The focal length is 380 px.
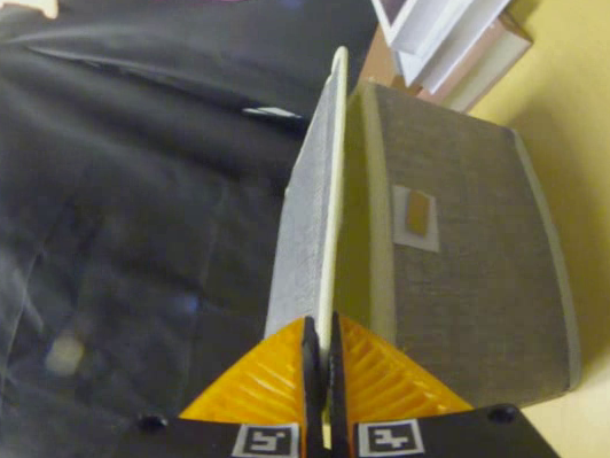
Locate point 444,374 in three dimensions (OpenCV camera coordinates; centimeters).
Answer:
(6.7, 8.6, 16.6)

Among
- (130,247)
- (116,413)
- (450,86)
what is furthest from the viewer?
(130,247)

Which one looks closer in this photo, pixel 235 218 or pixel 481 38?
pixel 481 38

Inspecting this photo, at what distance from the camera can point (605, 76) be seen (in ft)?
0.68

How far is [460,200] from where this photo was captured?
224mm

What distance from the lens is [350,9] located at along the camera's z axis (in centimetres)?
74.2

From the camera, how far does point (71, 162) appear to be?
0.82 m

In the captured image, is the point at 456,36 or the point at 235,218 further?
the point at 235,218

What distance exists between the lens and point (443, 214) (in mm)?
214

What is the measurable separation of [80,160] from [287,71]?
0.63 m

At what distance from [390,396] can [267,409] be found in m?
0.03

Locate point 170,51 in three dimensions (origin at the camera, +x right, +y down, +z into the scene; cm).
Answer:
(-39.6, -56.4, 91.0)

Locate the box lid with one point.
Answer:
[309,207]

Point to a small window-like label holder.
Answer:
[416, 217]

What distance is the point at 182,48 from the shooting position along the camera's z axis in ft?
2.96

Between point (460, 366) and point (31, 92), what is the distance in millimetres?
1230

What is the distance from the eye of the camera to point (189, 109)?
981mm

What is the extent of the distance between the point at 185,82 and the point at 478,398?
110.4 cm

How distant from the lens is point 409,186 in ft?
0.70
